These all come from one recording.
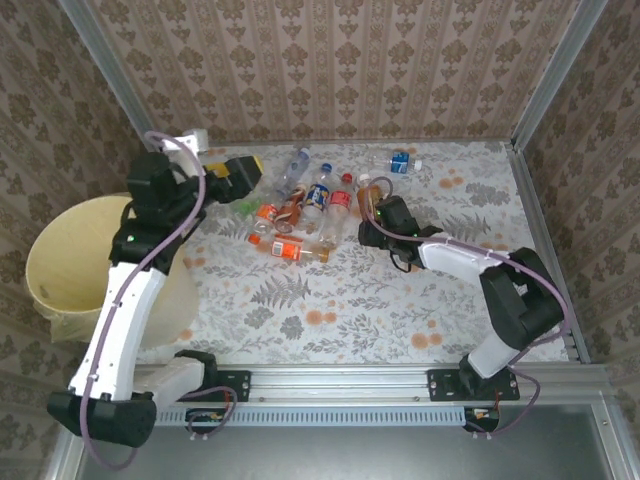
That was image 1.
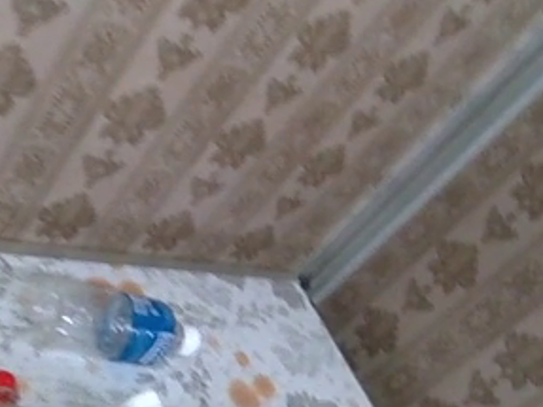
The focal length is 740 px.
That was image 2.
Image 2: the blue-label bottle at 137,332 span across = 8.1 centimetres
